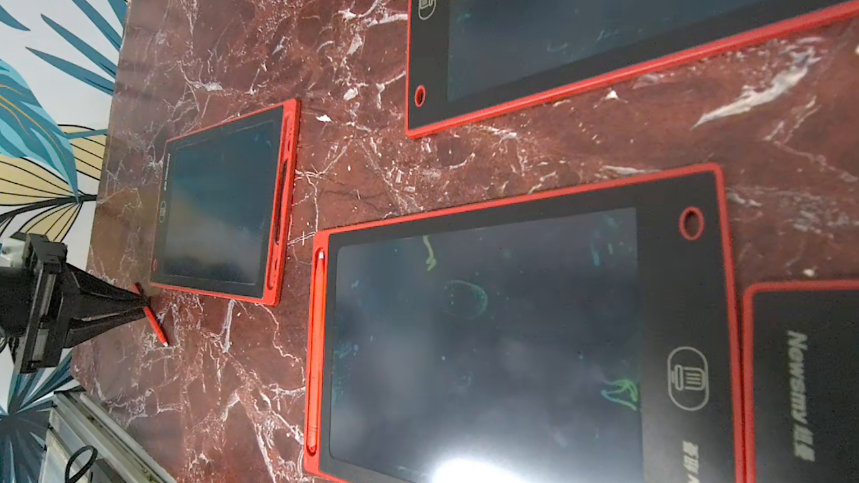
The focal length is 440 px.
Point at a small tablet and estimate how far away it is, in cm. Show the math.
Location: (224, 208)
Edge pixels: (214, 294), (235, 119)
Apparent span = √((235 − 214)² + (294 − 119)²) = 176 px
Real span ≈ 14.1 cm
Depth = focal length × real span ÷ apparent span = 440 × 14.1 ÷ 176 = 35.2 cm
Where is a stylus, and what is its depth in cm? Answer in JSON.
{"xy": [159, 322], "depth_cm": 44.1}
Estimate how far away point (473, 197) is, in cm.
22.5
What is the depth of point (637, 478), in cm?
16.4
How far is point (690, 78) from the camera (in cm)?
16.9
